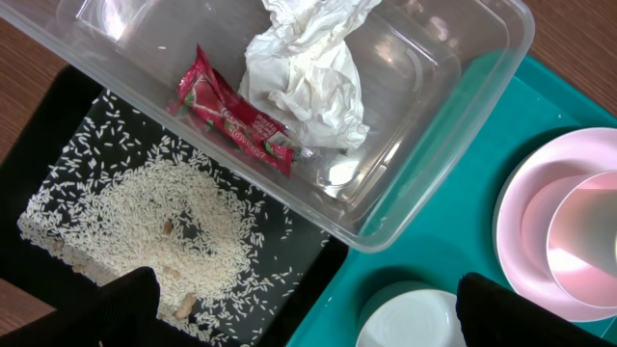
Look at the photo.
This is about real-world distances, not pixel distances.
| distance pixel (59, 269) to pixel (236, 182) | 183 millimeters |
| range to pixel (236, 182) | 291 millimeters |
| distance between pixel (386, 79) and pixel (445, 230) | 158 millimeters |
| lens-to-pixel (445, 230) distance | 307 millimeters |
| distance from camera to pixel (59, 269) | 286 millimeters |
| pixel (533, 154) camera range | 292 millimeters |
